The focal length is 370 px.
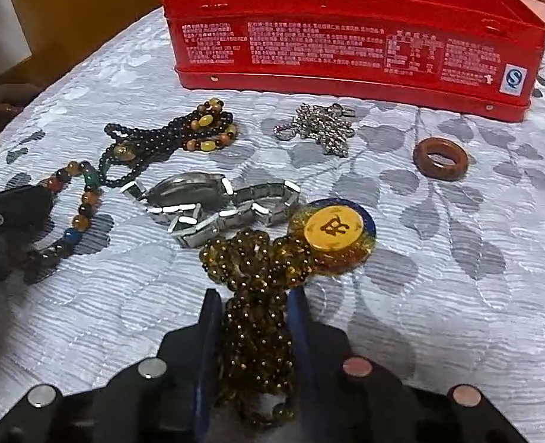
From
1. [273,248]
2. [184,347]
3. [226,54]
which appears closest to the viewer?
[184,347]

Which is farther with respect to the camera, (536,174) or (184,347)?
(536,174)

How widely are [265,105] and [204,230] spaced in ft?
0.350

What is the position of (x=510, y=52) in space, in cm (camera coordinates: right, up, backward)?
(13.8, 9.5, -16.0)

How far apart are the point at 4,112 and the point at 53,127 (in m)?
1.320

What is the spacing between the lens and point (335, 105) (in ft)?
0.662

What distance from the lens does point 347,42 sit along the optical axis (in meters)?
0.187

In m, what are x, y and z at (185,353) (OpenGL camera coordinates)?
(-0.021, -0.032, -0.084)

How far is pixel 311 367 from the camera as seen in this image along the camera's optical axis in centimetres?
8.0

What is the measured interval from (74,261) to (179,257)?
0.051 metres

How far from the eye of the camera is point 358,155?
0.180 metres

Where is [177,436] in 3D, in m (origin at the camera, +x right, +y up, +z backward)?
(-0.019, -0.044, -0.063)

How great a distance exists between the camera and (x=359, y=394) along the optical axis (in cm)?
7.1

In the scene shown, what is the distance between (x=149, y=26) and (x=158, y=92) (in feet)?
0.535

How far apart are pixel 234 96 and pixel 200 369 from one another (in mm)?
185

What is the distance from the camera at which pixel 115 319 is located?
0.419 feet

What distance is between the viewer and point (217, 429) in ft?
0.330

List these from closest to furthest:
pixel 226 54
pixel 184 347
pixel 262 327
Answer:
pixel 184 347, pixel 262 327, pixel 226 54

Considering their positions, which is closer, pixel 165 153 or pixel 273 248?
pixel 273 248

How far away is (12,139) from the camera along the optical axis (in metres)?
0.222

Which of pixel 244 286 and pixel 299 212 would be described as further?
pixel 299 212

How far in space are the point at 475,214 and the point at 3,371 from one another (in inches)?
8.51

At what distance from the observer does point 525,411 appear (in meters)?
0.091
